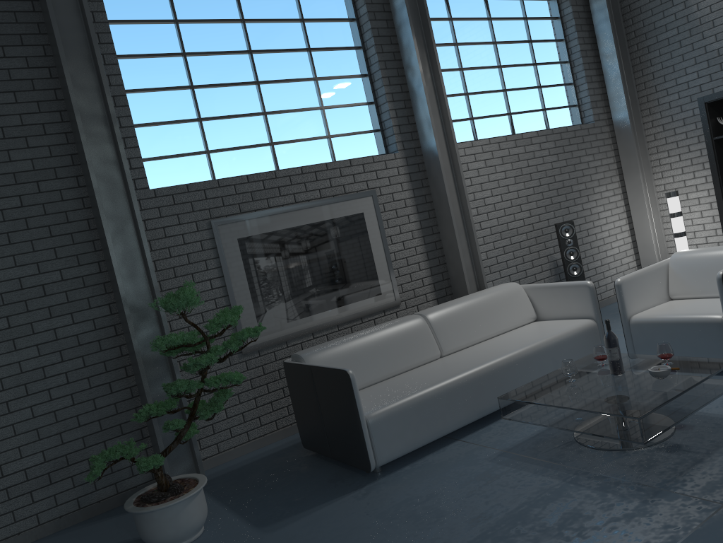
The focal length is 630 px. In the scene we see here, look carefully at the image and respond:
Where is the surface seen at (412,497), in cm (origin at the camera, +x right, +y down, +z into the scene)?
(27, 117, 325)

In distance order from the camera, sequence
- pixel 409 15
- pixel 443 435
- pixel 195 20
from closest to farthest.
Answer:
pixel 443 435
pixel 195 20
pixel 409 15

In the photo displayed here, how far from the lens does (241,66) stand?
4997 mm

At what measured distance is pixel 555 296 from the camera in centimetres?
496

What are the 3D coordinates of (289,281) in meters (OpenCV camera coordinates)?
(-0.56, 0.07, 4.86)

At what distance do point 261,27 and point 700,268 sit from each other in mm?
3877

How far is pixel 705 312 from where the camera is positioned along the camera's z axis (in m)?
4.11

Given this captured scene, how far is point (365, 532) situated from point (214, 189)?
269cm

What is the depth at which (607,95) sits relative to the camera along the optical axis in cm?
717

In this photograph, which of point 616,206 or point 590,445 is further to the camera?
point 616,206

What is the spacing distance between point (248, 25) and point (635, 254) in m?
4.97

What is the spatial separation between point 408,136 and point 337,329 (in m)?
1.86

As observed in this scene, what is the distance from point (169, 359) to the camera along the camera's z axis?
410 cm

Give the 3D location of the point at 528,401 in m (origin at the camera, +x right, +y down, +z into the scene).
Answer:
(0.91, 0.71, 3.40)

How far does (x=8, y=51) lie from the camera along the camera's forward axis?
155 inches

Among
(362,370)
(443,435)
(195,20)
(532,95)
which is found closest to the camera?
(443,435)

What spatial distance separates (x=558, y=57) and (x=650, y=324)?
153 inches

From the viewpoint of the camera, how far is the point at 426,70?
548 cm

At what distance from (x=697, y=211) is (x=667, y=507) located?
5.08 meters

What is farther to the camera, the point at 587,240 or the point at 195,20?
the point at 587,240

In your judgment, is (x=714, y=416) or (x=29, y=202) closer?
(x=714, y=416)

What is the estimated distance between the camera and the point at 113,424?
413 centimetres

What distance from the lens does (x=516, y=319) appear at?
5015 millimetres
